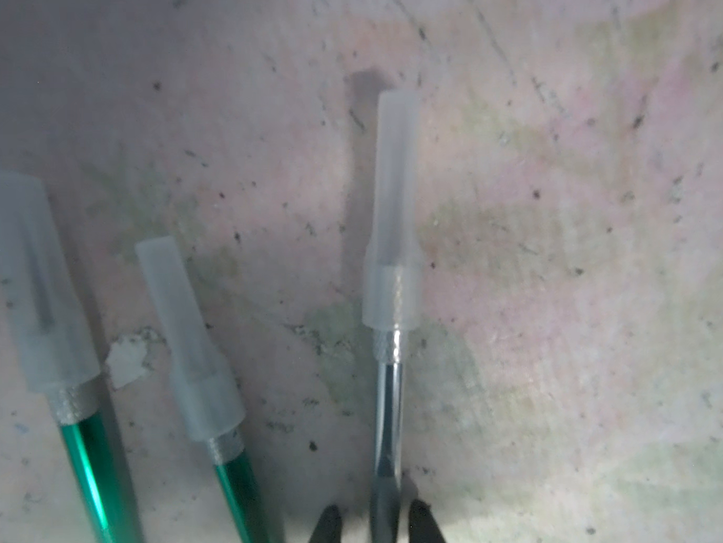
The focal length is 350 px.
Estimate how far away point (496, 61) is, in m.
0.07
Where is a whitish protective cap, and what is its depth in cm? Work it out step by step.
Position in the image: (59, 361)
Edges: (2, 286), (66, 268)
Size in pixels = sqrt((66 - 2)^2 + (286 - 268)^2) = 66 px
Actual size ≈ 1.4 cm
Distance = focal length * actual size / size in pixels = 350 * 1.4 / 66 = 7.4 cm
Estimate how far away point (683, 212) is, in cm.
7.5
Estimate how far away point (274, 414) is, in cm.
8.3
